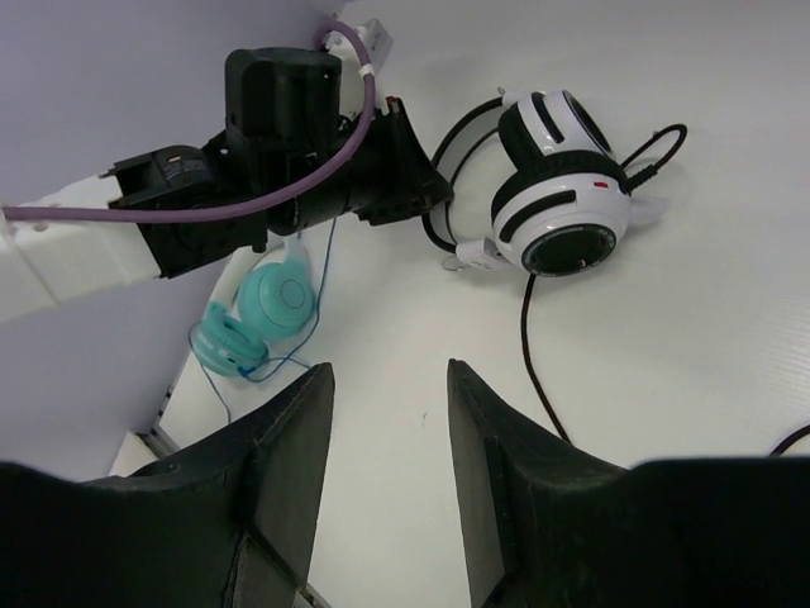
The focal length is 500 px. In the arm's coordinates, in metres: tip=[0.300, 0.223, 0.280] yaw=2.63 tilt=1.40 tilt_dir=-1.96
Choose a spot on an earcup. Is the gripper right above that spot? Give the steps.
Earcup: pixel (229, 347)
Going straight down, the gripper lands at: (629, 475)
Gap right in the picture ~ -0.375 m
Gap up in the picture ~ 0.167 m
Picture right, in the arm's axes = (cos(yaw), sin(yaw)) = (cos(2.63), sin(2.63)) = (-0.872, 0.490)
Picture up, in the arm's axes = (-sin(yaw), cos(yaw)) = (-0.490, -0.872)
Move = gap right * picture right + gap up * picture up = -0.375 * (-0.872, 0.490) + 0.167 * (-0.490, -0.872) = (0.245, -0.329) m
Target = tip + move = (0.300, 0.223) + (0.245, -0.329) = (0.545, -0.106) m
Distance to move = sqrt(0.245**2 + (-0.329)**2) = 0.410 m
Lined up (within 0.02 m)? 0.410 >= 0.02, so no
